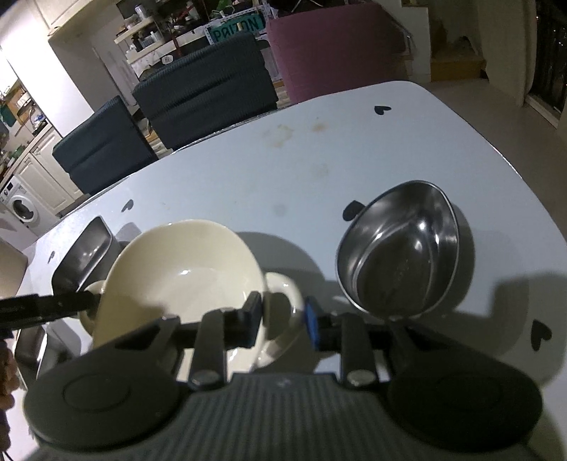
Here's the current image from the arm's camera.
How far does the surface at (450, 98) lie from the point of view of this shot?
1490 mm.
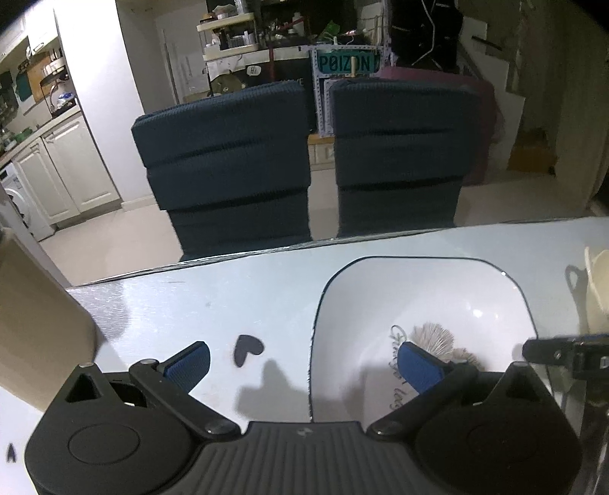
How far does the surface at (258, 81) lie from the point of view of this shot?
1357 mm.
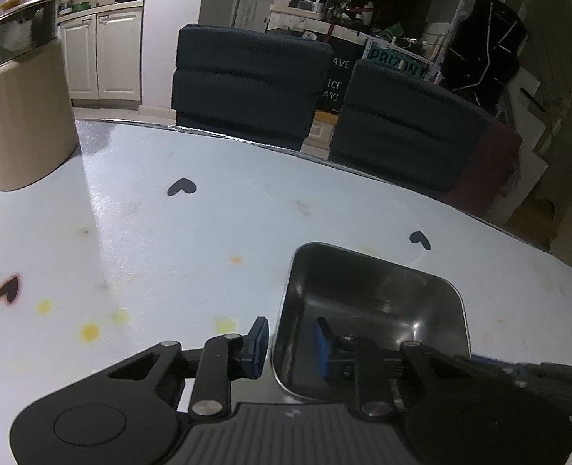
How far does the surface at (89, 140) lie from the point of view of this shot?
311 mm.
